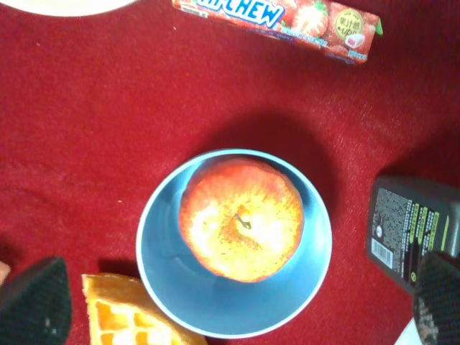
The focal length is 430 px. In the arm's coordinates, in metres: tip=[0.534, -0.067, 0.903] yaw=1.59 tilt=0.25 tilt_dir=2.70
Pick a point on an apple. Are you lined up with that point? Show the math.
Apple: pixel (241, 210)
Where the gripper would land: (216, 194)
Error right in the picture ~ 0.014 m
Error up in the picture ~ -0.009 m
Picture right, in the arm's axes = (cos(yaw), sin(yaw)) = (cos(1.59), sin(1.59)) = (-0.019, 1.000)
Picture up, in the arm's axes = (-sin(yaw), cos(yaw)) = (-1.000, -0.019)
Move = error right * picture right + error up * picture up = 0.014 * (-0.019, 1.000) + (-0.009) * (-1.000, -0.019) = (0.009, 0.014) m
Goal = tip + move = (0.534, -0.067) + (0.009, 0.014) = (0.543, -0.053) m
Length of the move = sqrt(0.009**2 + 0.014**2) = 0.017 m
Lined up (within 0.02 m)? 0.017 < 0.02, so yes
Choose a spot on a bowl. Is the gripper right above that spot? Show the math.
Bowl: pixel (218, 307)
Where the gripper would land: (216, 194)
Error right in the picture ~ 0.002 m
Error up in the picture ~ -0.082 m
Picture right, in the arm's axes = (cos(yaw), sin(yaw)) = (cos(1.59), sin(1.59)) = (-0.019, 1.000)
Picture up, in the arm's axes = (-sin(yaw), cos(yaw)) = (-1.000, -0.019)
Move = error right * picture right + error up * picture up = 0.002 * (-0.019, 1.000) + (-0.082) * (-1.000, -0.019) = (0.082, 0.004) m
Goal = tip + move = (0.534, -0.067) + (0.082, 0.004) = (0.616, -0.063) m
Length of the move = sqrt(0.082**2 + 0.004**2) = 0.082 m
Lined up (within 0.02 m)? 0.082 >= 0.02, so no
